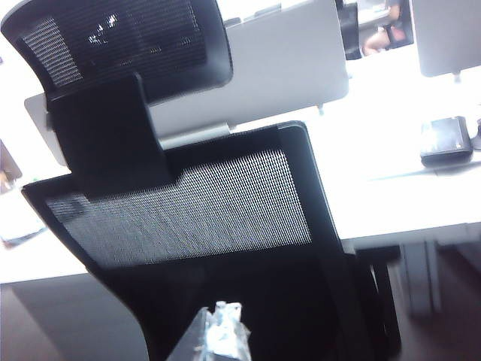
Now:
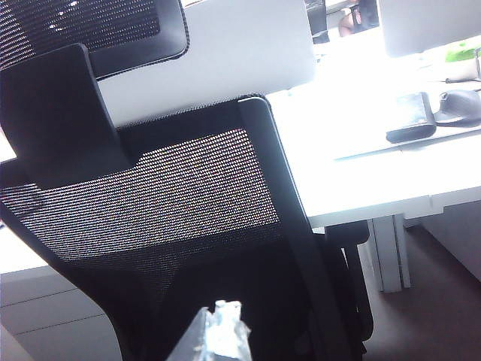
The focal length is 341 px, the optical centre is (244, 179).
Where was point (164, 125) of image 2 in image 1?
[206, 147]
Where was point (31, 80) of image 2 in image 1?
[89, 103]
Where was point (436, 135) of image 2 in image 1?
[473, 161]
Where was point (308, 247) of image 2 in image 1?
[339, 266]
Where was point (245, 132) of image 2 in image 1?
[283, 156]
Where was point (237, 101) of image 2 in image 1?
[278, 128]
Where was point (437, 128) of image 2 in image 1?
[474, 154]
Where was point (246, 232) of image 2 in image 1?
[277, 250]
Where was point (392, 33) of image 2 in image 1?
[429, 53]
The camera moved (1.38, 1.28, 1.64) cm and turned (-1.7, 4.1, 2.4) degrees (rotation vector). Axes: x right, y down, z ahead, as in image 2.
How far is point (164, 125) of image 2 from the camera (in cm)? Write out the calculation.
In image 1: (206, 147)
Lens distortion: small
With the camera's turn undone = (206, 147) rotated by (1.7, -4.1, -2.4) degrees = (179, 139)
Parallax in x = 179 - 164 = 15 px
Pixels from centre = 179 - 244 = -65 px
Depth = (focal length · move right - pixels from centre · move ahead) / parallax = (341 · 1.38 - (-65) · 1.64) / 15 = (470.58 - (-106.6)) / 15 = 577.18 / 15 = 38.5 cm
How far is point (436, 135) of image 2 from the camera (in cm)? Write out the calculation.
In image 1: (473, 161)
Lens distortion: small
With the camera's turn undone = (473, 161) rotated by (1.7, -4.1, -2.4) degrees = (439, 143)
Parallax in y = 143 - 135 = 8 px, too small to triangulate
Depth ≈ 62.3 cm
